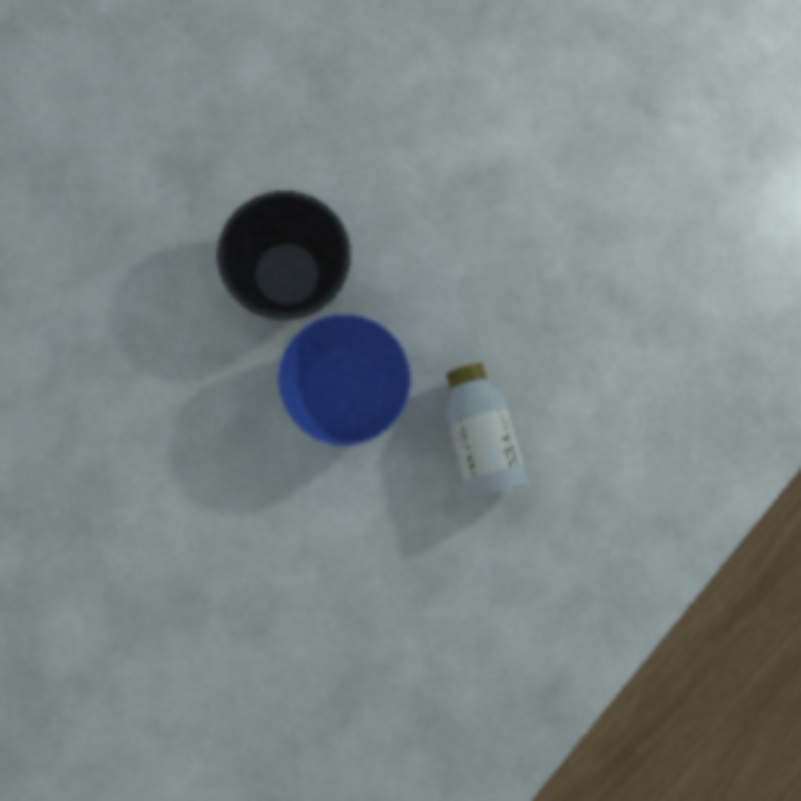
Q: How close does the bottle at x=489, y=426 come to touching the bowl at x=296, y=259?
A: ~0.105m
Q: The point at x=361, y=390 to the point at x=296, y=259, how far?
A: ~0.123m
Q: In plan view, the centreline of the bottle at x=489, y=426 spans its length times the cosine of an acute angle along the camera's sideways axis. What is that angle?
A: ~75 degrees
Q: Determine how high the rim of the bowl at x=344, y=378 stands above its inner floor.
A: ~0.046m
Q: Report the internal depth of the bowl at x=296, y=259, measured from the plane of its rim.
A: ~0.046m
